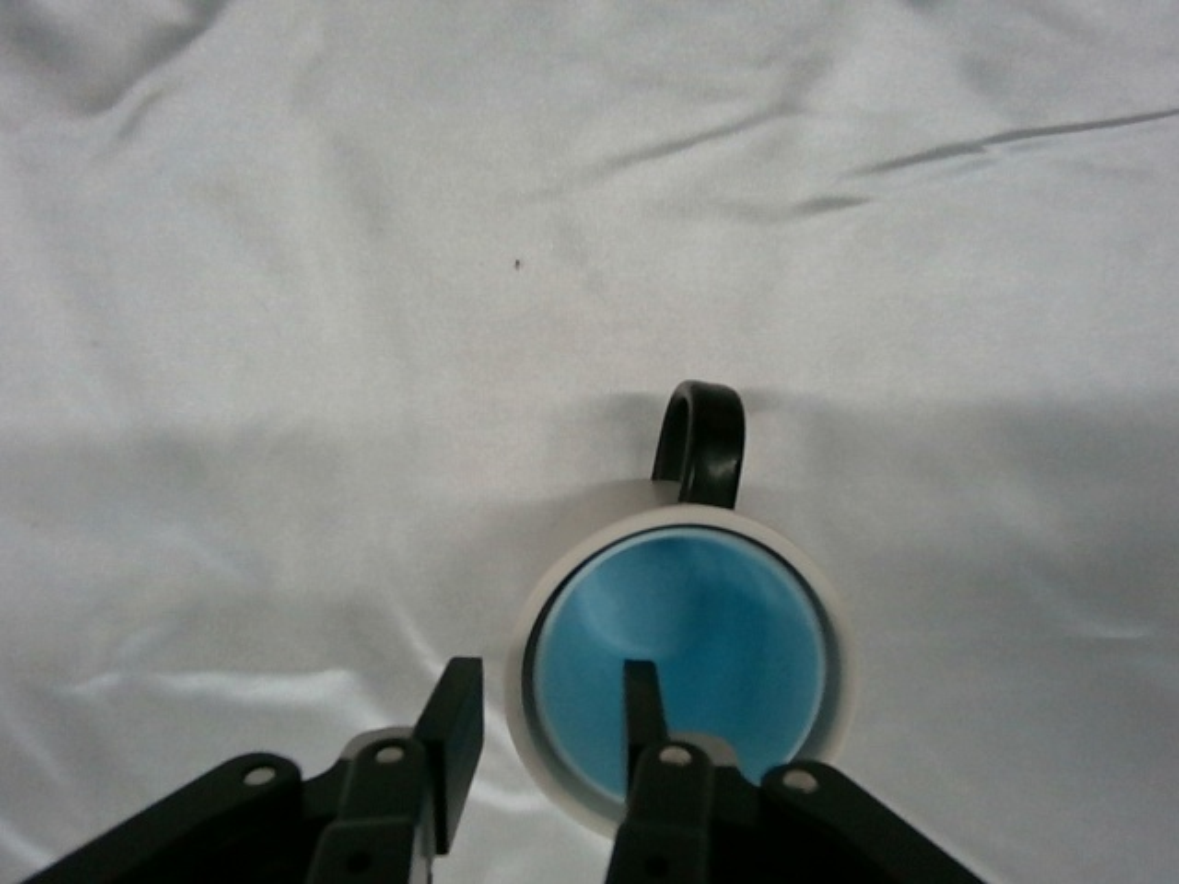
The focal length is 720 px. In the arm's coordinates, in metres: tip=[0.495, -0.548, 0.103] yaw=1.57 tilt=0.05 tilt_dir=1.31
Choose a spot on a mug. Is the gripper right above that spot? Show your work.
Mug: pixel (689, 588)
Where the gripper would land: (552, 673)
Gap right in the image ≈ 0.048 m
Gap up in the image ≈ 0.003 m
Image right, in the arm's axes = (cos(yaw), sin(yaw)) = (cos(1.57), sin(1.57)) = (0.001, 1.000)
Image up, in the arm's axes = (-sin(yaw), cos(yaw)) = (-1.000, 0.001)
Move = gap right × image right + gap up × image up = 0.048 × (0.001, 1.000) + 0.003 × (-1.000, 0.001) = (-0.003, 0.048) m
Goal = tip + move = (0.495, -0.548) + (-0.003, 0.048) = (0.492, -0.500) m
Length of the move = √((-0.003)² + 0.048²) = 0.048 m
Lined up (within 0.02 m)? 0.048 ≥ 0.02, so no
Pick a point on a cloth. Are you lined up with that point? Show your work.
Cloth: pixel (365, 277)
Where the gripper would land: (552, 673)
Gap right in the image ≈ -0.065 m
Gap up in the image ≈ 0.116 m
Image right, in the arm's axes = (cos(yaw), sin(yaw)) = (cos(1.57), sin(1.57)) = (0.001, 1.000)
Image up, in the arm's axes = (-sin(yaw), cos(yaw)) = (-1.000, 0.001)
Move = gap right × image right + gap up × image up = -0.065 × (0.001, 1.000) + 0.116 × (-1.000, 0.001) = (-0.116, -0.065) m
Goal = tip + move = (0.495, -0.548) + (-0.116, -0.065) = (0.379, -0.613) m
Length of the move = √((-0.116)² + (-0.065)²) = 0.133 m
Lined up (within 0.02 m)? 0.133 ≥ 0.02, so no
